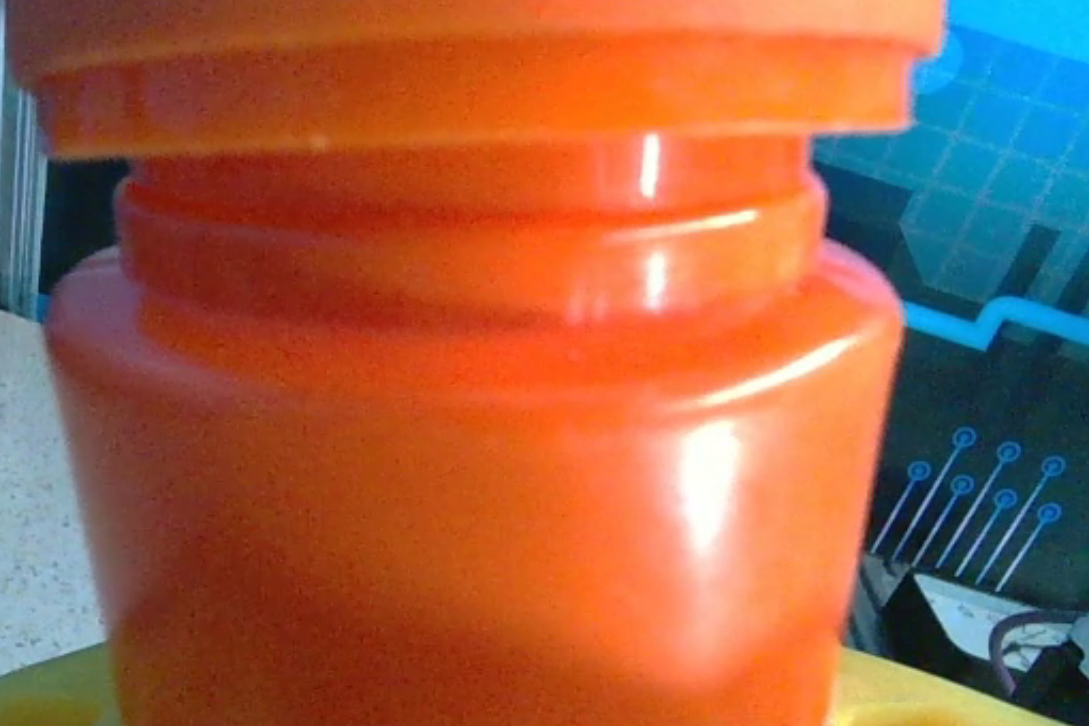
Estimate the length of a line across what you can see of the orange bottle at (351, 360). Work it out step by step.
Actual span ≈ 5.3 cm
Opposite edges: (54, 360), (891, 360)
Span in the image = 891 − 54 = 837 px
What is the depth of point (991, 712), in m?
0.07
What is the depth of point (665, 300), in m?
0.05
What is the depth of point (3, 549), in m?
0.45
